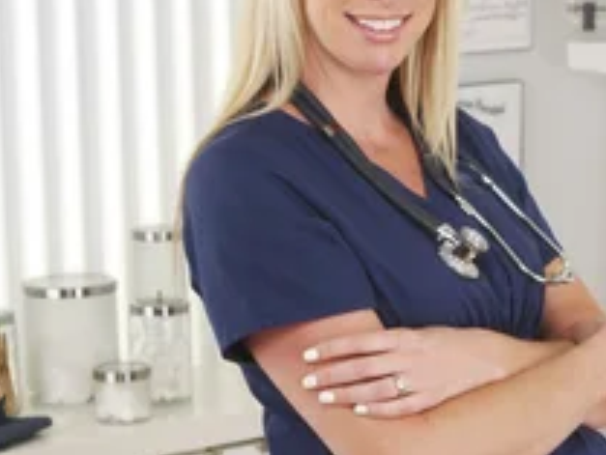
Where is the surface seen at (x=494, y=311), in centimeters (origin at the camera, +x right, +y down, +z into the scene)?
(19, 9, 205)

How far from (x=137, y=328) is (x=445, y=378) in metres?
1.59

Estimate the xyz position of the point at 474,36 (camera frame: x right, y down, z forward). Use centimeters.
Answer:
(35, -39, 410)

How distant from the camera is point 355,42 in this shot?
195 centimetres

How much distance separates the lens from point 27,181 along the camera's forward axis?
3.52 meters

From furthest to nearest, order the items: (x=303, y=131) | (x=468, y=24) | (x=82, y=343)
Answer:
(x=468, y=24) → (x=82, y=343) → (x=303, y=131)

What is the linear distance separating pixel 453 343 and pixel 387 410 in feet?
0.37

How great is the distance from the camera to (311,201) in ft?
6.22

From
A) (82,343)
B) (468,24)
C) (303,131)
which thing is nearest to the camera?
(303,131)

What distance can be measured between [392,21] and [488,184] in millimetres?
272

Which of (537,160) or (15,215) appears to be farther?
(537,160)

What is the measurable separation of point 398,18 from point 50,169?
1.68 m

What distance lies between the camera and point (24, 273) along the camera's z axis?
139 inches

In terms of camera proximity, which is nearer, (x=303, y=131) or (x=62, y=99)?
(x=303, y=131)

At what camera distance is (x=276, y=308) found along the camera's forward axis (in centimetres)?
185

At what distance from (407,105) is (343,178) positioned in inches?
7.7

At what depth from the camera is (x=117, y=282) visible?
353 centimetres

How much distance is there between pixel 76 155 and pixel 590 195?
1258 mm

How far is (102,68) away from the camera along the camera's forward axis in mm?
3605

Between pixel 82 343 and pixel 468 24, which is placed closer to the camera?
pixel 82 343

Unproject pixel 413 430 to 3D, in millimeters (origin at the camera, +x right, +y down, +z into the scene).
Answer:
(102, 188, 1880)

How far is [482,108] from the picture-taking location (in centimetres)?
412

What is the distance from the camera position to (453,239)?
199 centimetres
